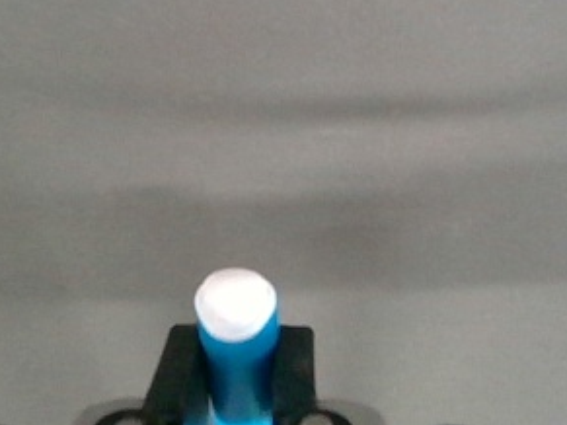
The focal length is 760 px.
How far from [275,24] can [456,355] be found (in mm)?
116

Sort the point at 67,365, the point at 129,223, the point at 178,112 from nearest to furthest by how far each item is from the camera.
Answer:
1. the point at 178,112
2. the point at 129,223
3. the point at 67,365

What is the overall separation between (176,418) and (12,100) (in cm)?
8.4

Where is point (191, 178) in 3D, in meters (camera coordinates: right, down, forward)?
(-0.022, -0.009, 0.184)

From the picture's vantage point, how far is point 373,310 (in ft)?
0.698

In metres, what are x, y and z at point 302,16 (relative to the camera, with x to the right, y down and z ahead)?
(0.004, -0.042, 0.157)

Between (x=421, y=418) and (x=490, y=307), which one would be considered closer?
(x=490, y=307)

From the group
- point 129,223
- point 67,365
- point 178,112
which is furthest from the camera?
point 67,365

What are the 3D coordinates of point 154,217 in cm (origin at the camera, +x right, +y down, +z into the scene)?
(-3.3, 0.1, 19.2)

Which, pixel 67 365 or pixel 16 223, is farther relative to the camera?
pixel 67 365

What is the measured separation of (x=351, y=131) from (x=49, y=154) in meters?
0.072

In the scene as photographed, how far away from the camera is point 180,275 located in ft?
0.671

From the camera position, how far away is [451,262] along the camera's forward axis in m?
0.201

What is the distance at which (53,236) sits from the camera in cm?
19.6

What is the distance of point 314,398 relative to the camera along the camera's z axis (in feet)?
0.448

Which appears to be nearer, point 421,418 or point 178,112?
point 178,112

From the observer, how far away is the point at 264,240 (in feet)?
0.646

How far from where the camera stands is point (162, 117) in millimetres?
173

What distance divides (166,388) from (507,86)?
0.319ft

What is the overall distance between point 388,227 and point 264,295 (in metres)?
0.055

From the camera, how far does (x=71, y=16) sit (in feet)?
0.515

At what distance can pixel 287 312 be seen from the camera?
8.40 inches
